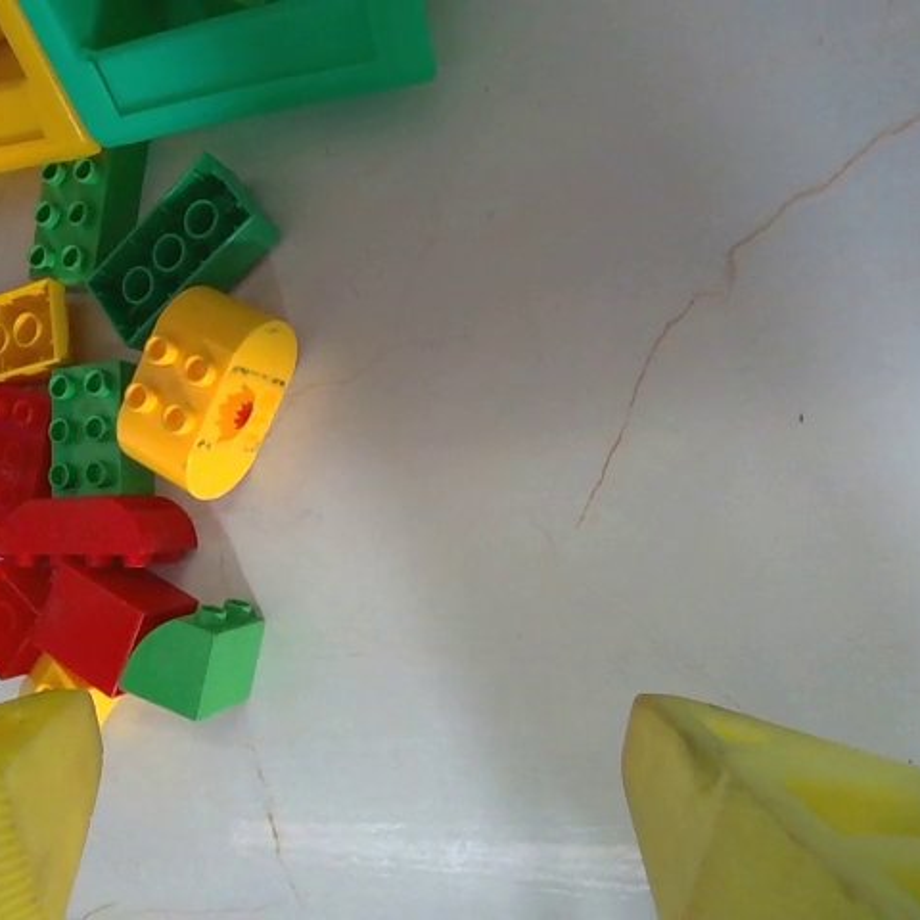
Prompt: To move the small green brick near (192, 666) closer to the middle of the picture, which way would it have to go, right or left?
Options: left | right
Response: right

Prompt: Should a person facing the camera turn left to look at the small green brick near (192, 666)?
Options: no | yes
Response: no

